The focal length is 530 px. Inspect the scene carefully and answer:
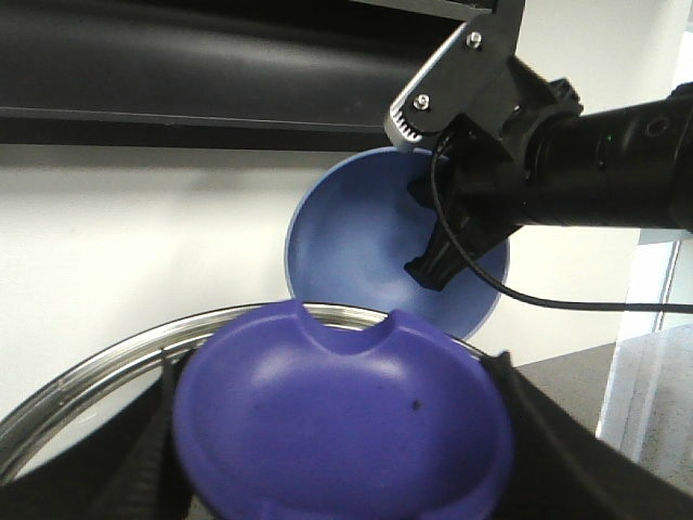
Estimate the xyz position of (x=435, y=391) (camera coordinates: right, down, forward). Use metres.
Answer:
(0.016, 0.028, 0.098)

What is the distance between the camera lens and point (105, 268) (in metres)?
0.454

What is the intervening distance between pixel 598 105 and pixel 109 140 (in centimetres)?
59.2

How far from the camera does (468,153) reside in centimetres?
29.0

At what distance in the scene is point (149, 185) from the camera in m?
0.454

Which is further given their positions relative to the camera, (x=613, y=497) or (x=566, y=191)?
(x=566, y=191)

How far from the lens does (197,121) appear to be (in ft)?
1.260

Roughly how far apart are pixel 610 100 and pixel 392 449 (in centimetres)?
72.6

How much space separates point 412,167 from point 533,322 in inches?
19.15

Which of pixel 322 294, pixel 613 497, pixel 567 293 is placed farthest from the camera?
pixel 567 293

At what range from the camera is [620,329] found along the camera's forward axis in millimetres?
859

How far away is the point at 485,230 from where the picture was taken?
299mm

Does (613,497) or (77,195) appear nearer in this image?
(613,497)

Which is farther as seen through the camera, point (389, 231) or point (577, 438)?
point (389, 231)

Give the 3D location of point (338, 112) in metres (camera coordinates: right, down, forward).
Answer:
(-0.008, -0.109, 0.461)

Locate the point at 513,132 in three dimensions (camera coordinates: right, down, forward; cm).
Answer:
(8.1, -5.2, 26.2)

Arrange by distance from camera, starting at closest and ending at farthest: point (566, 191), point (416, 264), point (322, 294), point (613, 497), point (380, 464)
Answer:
point (613, 497), point (380, 464), point (566, 191), point (416, 264), point (322, 294)

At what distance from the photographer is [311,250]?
35.8cm

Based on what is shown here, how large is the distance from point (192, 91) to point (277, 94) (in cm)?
6.9

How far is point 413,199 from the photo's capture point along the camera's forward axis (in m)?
0.360

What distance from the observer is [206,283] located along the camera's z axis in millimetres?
502

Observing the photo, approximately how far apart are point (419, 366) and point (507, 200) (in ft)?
0.637
